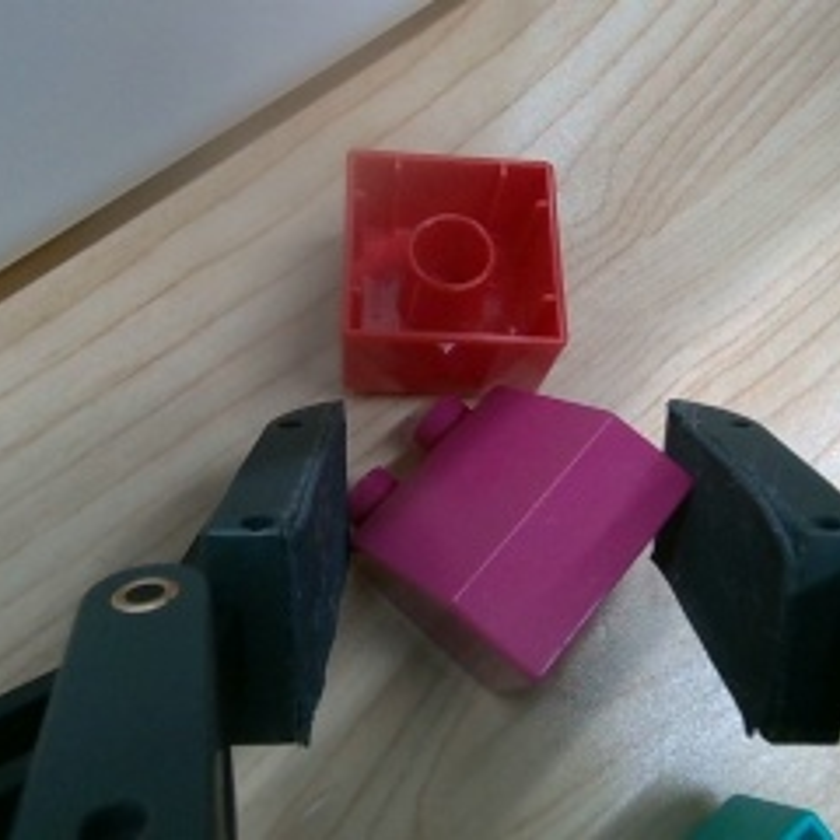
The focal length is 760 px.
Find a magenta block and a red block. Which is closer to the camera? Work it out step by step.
Magenta block: pixel (498, 544), depth ≈ 8.0 cm
Red block: pixel (477, 250), depth ≈ 10.2 cm
Depths: 8.0 < 10.2
Answer: magenta block
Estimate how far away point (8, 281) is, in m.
0.12
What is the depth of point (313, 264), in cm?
13.2
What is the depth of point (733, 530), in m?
0.08
